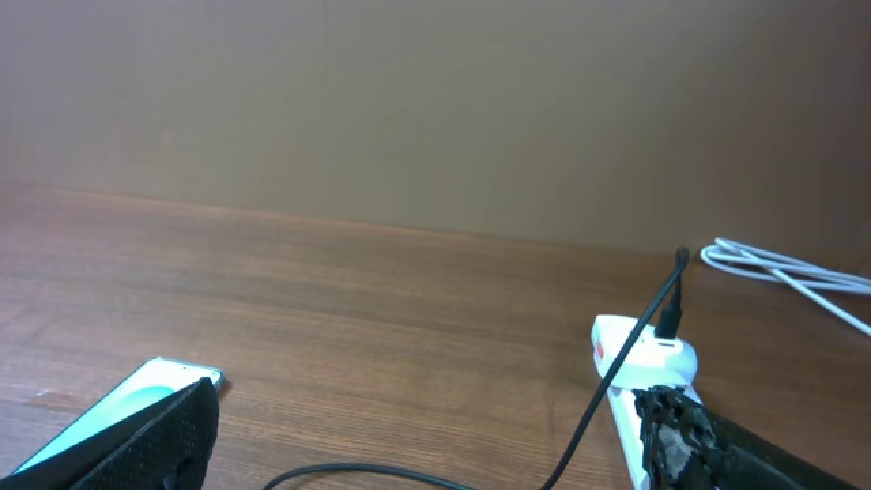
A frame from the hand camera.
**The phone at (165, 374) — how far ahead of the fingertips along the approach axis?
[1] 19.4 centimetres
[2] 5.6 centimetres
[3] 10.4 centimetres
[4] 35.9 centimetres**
1

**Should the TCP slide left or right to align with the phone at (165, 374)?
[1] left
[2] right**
1

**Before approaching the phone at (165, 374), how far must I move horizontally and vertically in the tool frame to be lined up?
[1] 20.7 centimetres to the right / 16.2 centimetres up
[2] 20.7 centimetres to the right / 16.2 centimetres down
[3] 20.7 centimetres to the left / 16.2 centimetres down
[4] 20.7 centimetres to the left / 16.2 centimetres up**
3

